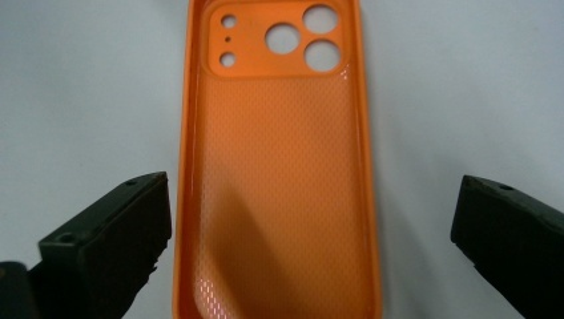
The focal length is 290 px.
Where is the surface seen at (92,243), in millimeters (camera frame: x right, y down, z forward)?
(-33, 15, 50)

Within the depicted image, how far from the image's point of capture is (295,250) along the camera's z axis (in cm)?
11.5

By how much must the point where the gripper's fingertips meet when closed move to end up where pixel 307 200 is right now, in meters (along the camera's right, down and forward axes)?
(0.002, 0.010, 0.007)

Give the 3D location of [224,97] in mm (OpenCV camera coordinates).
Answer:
(-26, -28, 131)

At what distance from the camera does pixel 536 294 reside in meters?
0.064

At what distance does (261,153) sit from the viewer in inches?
4.91

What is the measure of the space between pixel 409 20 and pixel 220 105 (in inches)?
3.94

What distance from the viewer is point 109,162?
12.9 cm

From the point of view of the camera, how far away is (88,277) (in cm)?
4.9

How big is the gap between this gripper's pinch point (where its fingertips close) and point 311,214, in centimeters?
1.7

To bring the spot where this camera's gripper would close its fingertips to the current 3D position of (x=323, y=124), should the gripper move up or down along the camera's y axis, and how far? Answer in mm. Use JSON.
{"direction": "up", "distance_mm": 22}

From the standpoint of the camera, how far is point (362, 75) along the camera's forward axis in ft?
0.422

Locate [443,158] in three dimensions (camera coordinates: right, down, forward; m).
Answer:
(0.069, 0.000, 0.123)

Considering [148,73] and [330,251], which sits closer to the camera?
[330,251]

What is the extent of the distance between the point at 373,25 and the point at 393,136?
0.186 ft

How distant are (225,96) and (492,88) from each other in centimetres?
12.1

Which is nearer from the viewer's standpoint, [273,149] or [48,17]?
[273,149]

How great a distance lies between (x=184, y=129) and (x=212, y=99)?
1.9cm

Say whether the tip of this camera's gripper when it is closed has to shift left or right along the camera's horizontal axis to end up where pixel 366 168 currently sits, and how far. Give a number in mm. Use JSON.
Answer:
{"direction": "right", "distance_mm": 26}

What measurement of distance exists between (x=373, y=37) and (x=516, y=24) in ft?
0.225

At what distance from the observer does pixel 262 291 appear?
112 mm

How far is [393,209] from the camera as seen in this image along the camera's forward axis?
4.68 inches

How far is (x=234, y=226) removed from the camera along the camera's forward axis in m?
0.118

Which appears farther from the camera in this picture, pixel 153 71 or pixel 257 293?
pixel 153 71

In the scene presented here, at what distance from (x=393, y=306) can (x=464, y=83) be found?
0.102m
